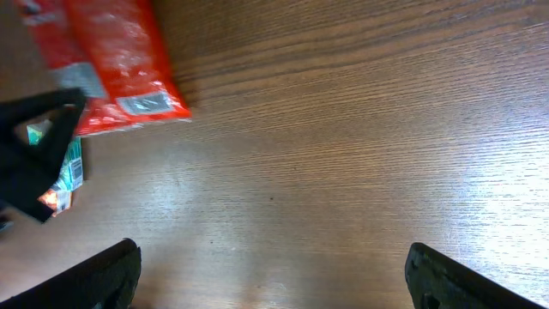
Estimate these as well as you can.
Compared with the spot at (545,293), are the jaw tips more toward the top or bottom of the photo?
Top.
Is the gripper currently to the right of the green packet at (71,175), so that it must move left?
Yes.
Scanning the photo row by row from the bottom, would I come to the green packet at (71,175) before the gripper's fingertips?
No.
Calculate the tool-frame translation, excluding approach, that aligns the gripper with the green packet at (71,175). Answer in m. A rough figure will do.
Left: 0.25 m, down: 0.09 m.
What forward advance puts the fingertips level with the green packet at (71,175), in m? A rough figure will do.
0.22 m.
